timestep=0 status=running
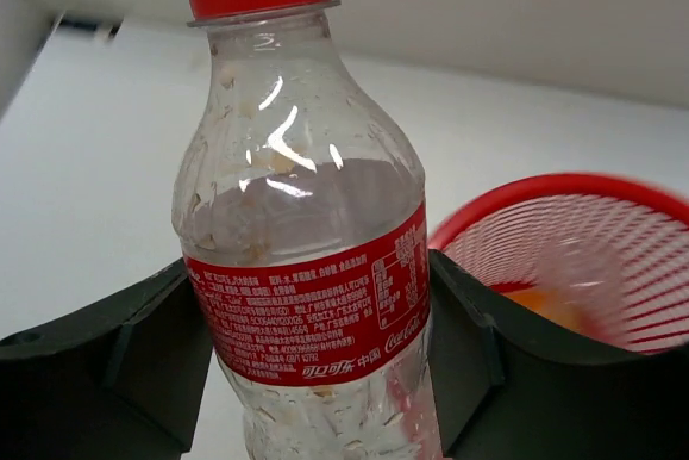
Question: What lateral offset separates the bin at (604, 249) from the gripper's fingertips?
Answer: Right: 8.6 inches

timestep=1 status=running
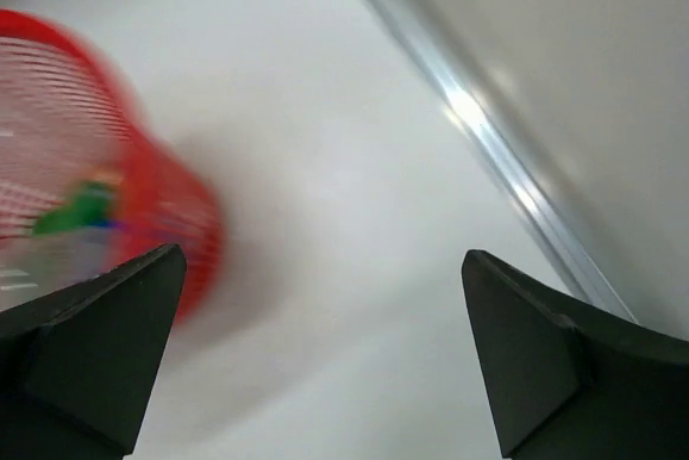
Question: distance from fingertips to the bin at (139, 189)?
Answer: 6.3 inches

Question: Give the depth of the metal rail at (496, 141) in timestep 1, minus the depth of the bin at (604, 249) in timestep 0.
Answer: 2.8 inches

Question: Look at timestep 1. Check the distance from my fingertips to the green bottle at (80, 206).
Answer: 13.9 inches

